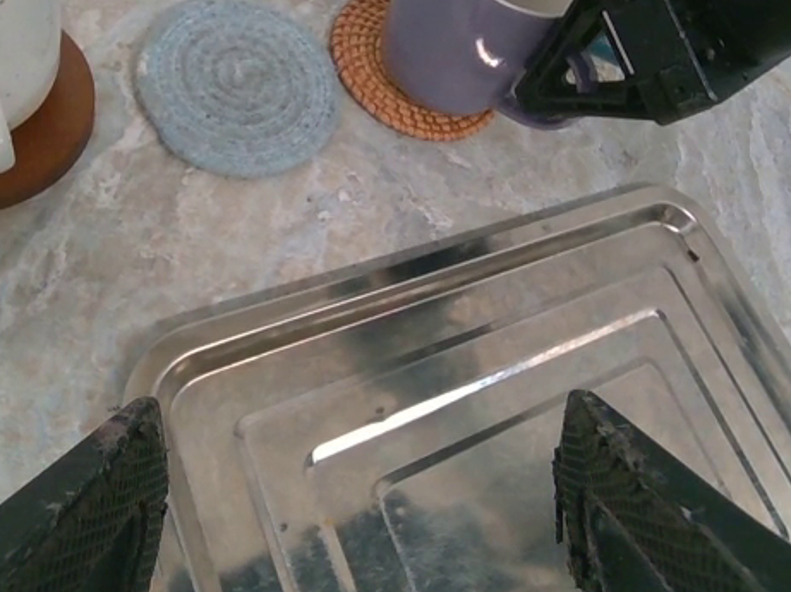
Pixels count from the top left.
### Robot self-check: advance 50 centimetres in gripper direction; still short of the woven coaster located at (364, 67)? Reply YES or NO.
NO.

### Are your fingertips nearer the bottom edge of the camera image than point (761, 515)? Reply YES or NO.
NO.

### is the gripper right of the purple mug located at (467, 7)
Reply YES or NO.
NO.

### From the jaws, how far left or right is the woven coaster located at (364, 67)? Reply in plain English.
Best guess: 0.4 centimetres right.

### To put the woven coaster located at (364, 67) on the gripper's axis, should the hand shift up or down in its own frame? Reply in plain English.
It's down in the gripper's frame.

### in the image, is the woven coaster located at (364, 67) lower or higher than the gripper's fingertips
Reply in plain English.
In the image, the woven coaster located at (364, 67) appears higher than the gripper's fingertips.

